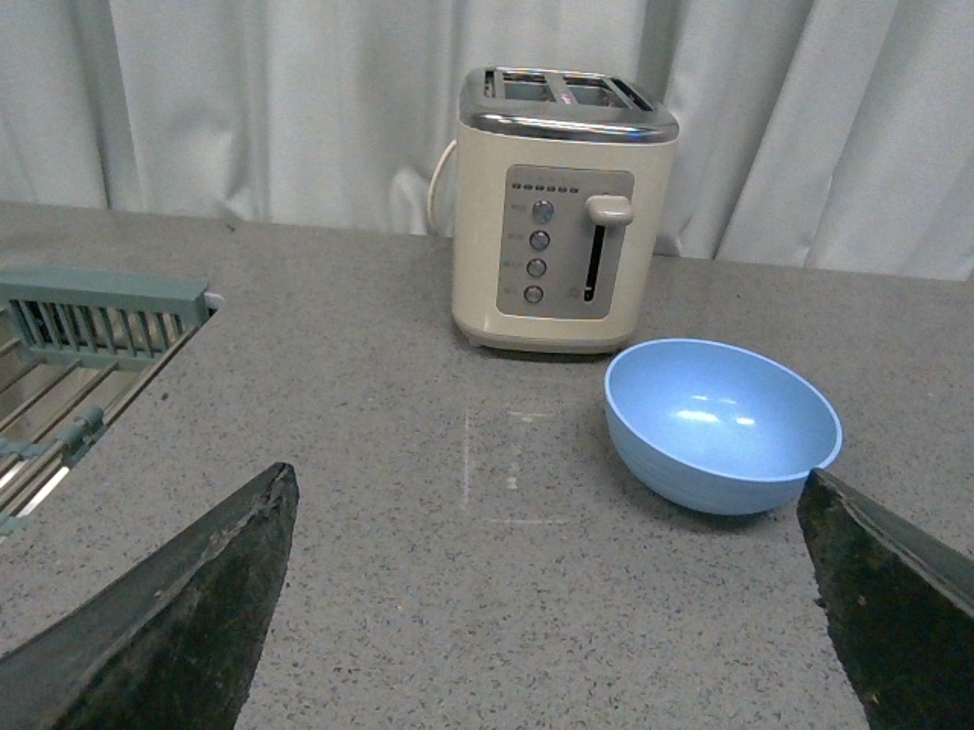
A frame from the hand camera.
[INFO] estimated width of the cream toaster at (563, 151): 5.7 inches
[INFO] larger camera distance the cream toaster at (563, 151) or the dish rack at (85, 335): The dish rack
[INFO] direct distance the blue bowl at (716, 425)–the cream toaster at (563, 151): 8.4 inches
